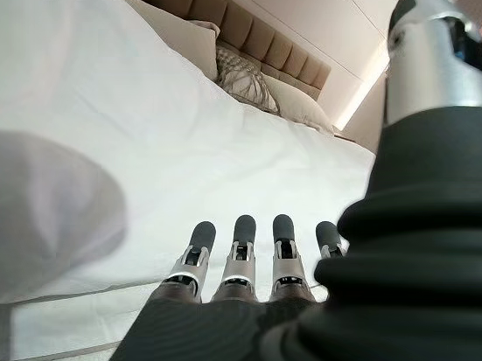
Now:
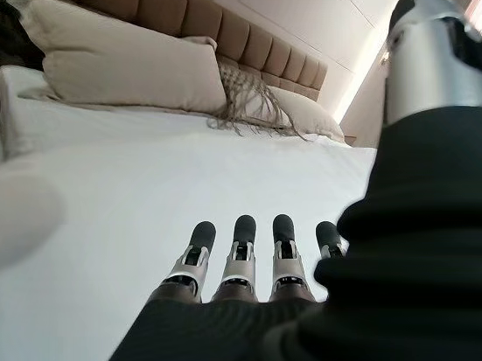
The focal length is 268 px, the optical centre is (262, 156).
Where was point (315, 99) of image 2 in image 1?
[315, 97]
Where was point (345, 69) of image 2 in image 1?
[353, 75]
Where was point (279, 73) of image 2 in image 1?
[279, 67]
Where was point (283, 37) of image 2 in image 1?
[287, 33]
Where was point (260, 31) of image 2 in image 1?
[262, 24]
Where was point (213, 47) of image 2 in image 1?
[215, 32]
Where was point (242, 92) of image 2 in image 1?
[233, 72]
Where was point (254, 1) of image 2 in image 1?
out of view
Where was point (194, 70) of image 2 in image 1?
[191, 46]
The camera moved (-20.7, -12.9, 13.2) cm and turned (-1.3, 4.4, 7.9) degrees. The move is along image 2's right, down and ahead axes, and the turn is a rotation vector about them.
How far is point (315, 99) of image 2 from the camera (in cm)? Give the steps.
Same point in image 1: (315, 97)
Lens distortion: small
Without the rotation = (315, 97) rotated by (1.3, -4.4, -7.9) degrees = (285, 86)
Parallax in x = 285 - 315 = -30 px
Pixels from centre = 285 - 262 = 23 px
Depth = (focal length * move right - pixels from centre * move ahead) / parallax = (268 * (-20.7) - 23 * 13.2) / (-30) = (-5547.6 - 303.6) / (-30) = -5851.2 / (-30) = 195.0 cm
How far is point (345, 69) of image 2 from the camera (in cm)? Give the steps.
Same point in image 1: (353, 75)
Lens distortion: small
Without the rotation = (353, 75) rotated by (1.3, -4.4, -7.9) degrees = (319, 60)
Parallax in x = 319 - 345 = -26 px
Pixels from centre = 319 - 262 = 57 px
Depth = (focal length * move right - pixels from centre * move ahead) / parallax = (268 * (-20.7) - 57 * 13.2) / (-26) = (-5547.6 - 752.4) / (-26) = -6300 / (-26) = 242.3 cm
